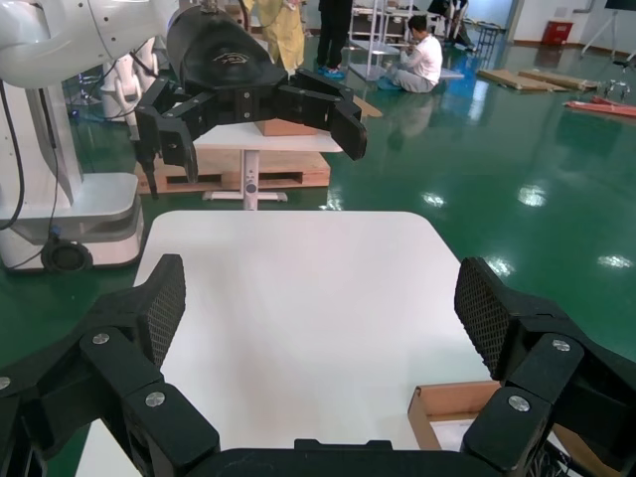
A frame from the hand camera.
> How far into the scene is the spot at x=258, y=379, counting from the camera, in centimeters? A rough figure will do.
57 centimeters.
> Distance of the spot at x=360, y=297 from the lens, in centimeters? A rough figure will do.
72 centimeters.
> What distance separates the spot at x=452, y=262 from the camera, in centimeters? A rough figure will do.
81 centimeters.
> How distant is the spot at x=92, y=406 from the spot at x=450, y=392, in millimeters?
493 millimeters.
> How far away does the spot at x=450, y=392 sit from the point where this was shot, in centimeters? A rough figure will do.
52 centimeters.
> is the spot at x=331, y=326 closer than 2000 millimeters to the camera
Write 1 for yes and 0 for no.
1
